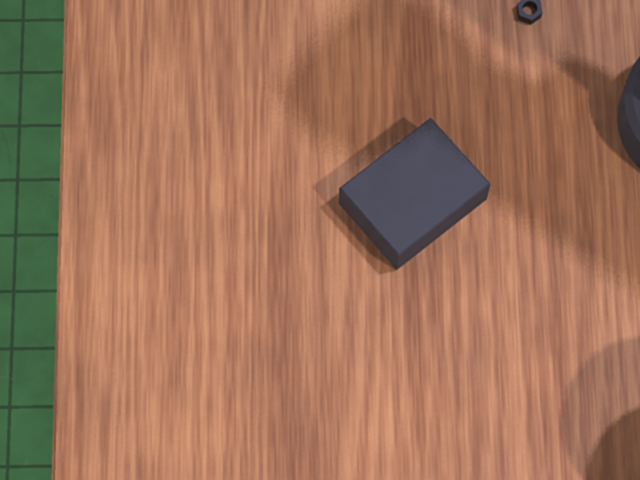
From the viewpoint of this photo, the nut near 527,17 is 1.12 metres away.
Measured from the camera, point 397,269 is 1.08 metres away.
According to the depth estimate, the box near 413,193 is 1.06 metres from the camera.
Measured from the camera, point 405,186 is 1.06 metres away.
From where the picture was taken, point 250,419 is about 1.05 metres away.
